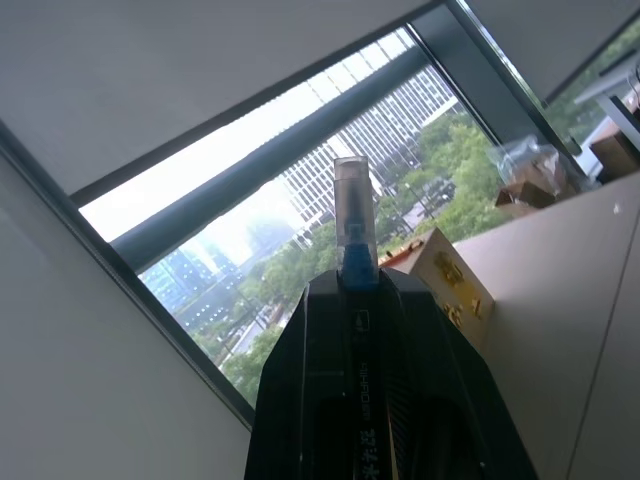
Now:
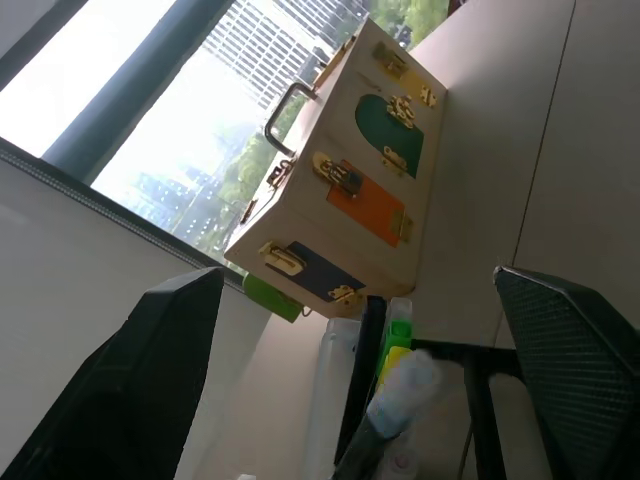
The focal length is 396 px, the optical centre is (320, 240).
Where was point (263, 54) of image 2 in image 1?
[318, 174]
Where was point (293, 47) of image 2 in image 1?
hidden
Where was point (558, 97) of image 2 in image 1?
[606, 376]
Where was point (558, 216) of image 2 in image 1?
out of view
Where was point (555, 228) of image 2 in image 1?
out of view
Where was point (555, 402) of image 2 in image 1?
on the gripper
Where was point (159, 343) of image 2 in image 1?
on the gripper
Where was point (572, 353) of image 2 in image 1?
on the gripper
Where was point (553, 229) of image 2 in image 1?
out of view
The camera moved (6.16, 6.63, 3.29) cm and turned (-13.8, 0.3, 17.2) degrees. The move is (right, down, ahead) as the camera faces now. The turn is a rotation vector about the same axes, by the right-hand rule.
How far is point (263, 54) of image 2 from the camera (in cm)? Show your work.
Match in image 1: (318, 174)
Lens distortion: small
Without the rotation = (318, 174) rotated by (13.8, -0.3, -17.2) degrees = (280, 76)
Disparity in y = 76 − 54 = 22 px
Pixels from centre = 76 − 240 = -164 px
Depth = (focal length × move down − pixels from centre × move ahead) / disparity = (396 × 6.63 − (-164) × 3.29) / 22 = (2625.48 − (-539.56)) / 22 = 3165.04 / 22 = 143.9 cm
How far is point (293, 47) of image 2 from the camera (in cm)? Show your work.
Match in image 1: hidden, so can't triangulate
Depth by eye ≈ 148.2 cm
